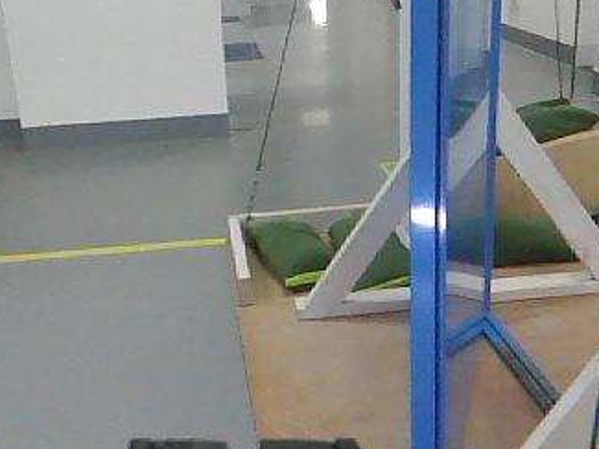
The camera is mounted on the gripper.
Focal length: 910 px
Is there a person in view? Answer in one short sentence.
No, there is no person in view.
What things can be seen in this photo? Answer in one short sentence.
There are green bags, a white frame, a blue-framed clear panel, a yellow line on a grey floor, a brown board and white walls.
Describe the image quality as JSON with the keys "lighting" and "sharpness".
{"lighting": "bright indoor light with reflections on the floor", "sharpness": "slightly soft and grainy"}
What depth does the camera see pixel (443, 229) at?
4.3 feet
